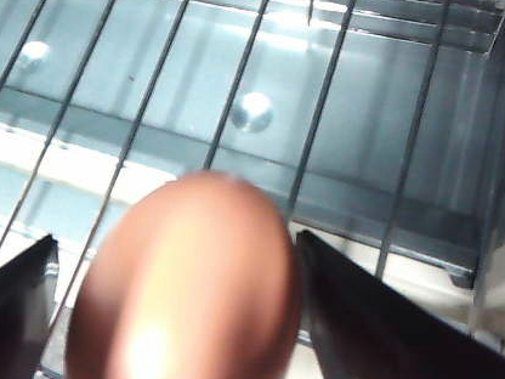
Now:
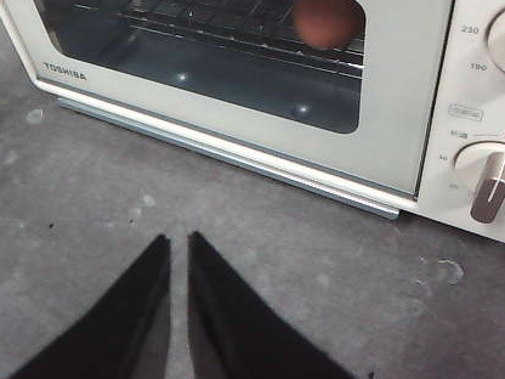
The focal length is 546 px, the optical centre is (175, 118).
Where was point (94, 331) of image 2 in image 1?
on the gripper
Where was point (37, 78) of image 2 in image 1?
out of view
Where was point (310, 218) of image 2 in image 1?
hidden
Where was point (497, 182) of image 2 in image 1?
out of view
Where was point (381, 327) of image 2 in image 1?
out of view
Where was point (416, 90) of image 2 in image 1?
out of view
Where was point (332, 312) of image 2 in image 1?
out of view
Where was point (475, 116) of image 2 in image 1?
out of view
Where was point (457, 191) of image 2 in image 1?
out of view
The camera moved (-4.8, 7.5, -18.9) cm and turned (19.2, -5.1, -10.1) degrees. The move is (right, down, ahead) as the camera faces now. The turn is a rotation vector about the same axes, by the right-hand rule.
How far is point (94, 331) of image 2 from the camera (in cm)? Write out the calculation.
In image 1: it moves with the camera, so can't triangulate
Depth ≈ 8.1 cm
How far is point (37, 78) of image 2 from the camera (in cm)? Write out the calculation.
In image 1: out of view, so can't triangulate
Depth ≈ 43.8 cm
